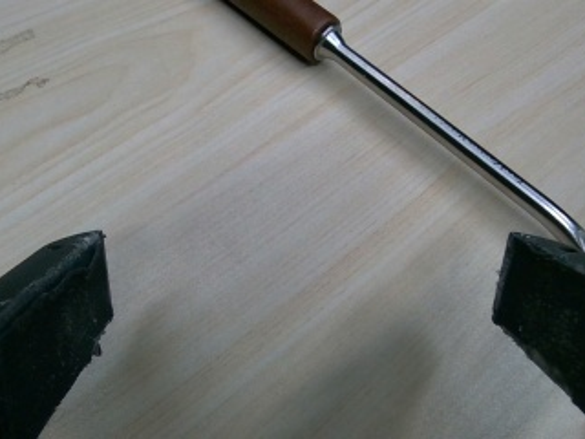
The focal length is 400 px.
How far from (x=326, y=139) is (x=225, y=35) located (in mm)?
64

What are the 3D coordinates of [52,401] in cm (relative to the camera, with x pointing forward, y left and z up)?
(6.3, 4.0, -3.1)

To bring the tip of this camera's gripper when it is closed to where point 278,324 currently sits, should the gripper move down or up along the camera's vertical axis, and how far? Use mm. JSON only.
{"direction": "down", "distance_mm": 22}

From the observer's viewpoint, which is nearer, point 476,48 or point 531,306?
point 531,306

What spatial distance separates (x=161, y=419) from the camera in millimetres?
99

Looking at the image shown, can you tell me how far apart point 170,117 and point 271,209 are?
5.1 centimetres

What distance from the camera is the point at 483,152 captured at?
0.133 m

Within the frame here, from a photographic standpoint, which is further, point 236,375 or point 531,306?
point 236,375

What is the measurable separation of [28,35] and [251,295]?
13.8 cm

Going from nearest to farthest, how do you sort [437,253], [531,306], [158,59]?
1. [531,306]
2. [437,253]
3. [158,59]

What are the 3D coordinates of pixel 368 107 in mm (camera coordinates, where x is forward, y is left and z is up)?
(150, -28, 42)

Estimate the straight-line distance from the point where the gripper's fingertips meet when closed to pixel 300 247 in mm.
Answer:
9

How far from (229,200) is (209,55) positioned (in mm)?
65

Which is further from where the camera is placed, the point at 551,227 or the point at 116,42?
the point at 116,42

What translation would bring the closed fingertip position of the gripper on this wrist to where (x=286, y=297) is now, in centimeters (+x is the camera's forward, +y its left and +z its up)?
(0.2, 0.4, -1.5)

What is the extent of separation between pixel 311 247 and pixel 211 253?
3.1cm

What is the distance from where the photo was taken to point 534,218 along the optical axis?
5.35 inches

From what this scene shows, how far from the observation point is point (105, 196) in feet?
0.407

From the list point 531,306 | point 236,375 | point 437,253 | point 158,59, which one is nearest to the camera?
point 531,306

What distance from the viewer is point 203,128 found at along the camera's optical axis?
13.9 cm

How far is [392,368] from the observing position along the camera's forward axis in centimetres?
11.0

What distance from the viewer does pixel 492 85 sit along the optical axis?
0.528 ft

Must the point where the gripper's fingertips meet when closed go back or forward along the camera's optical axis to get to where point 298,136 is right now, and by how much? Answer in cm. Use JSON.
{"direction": "forward", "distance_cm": 2.8}

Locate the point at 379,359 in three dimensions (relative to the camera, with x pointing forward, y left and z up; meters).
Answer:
(0.111, -0.024, -0.039)

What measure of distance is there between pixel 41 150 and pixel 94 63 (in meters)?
0.042

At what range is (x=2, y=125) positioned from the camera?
0.432 feet

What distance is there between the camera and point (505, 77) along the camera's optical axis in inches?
6.44
